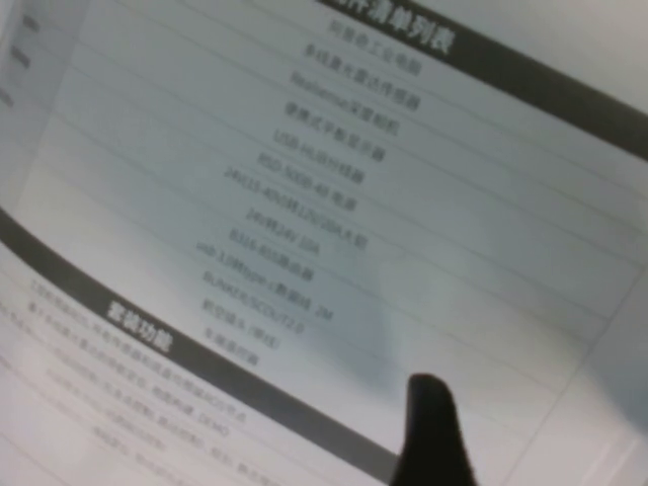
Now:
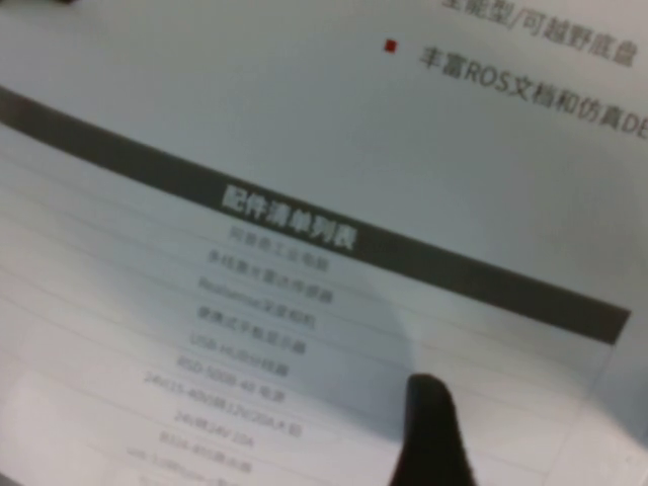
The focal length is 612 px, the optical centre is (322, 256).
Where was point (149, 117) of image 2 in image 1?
out of view
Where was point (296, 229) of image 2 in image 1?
[393, 23]
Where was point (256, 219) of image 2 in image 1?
[355, 11]
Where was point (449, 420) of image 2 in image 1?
on the gripper
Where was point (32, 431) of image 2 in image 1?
[102, 220]
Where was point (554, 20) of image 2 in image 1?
out of view
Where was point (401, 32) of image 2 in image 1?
out of view
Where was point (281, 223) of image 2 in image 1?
[380, 16]
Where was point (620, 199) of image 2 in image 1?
out of view
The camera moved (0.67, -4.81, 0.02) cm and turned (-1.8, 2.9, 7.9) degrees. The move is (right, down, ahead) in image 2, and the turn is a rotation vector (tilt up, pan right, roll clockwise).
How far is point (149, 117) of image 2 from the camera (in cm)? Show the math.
Same point in image 1: out of view, so can't triangulate
Depth by eye ≈ 13.1 cm
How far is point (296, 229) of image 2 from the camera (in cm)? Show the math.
Same point in image 1: (393, 23)
Lens distortion: small
Corrected for the turn = (393, 23) rotated by (1.8, -2.9, -7.9) degrees = (328, -4)
Parallax in y = -4 − 229 = -233 px
Pixels from centre = -4 − 256 = -260 px
Depth = (focal length × move down − pixels from centre × move ahead) ÷ parallax = (612 × (-4.81) − (-260) × 0.02) ÷ (-233) = (-2943.72 − (-5.2)) ÷ (-233) = -2938.52 ÷ (-233) = 12.6 cm
